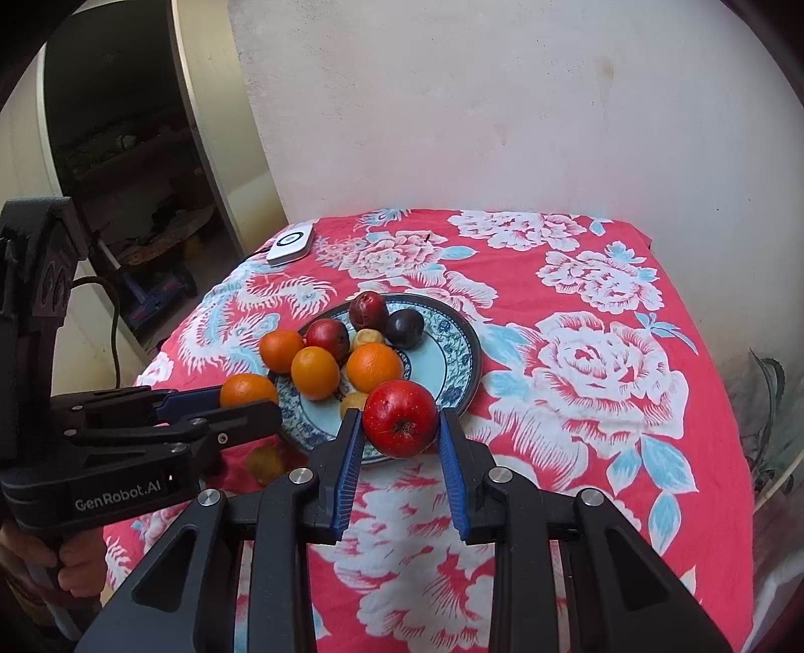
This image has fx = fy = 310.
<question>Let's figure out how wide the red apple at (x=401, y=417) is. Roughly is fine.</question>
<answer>1 inch</answer>
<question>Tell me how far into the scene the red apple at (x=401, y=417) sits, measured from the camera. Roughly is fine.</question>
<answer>4 inches</answer>
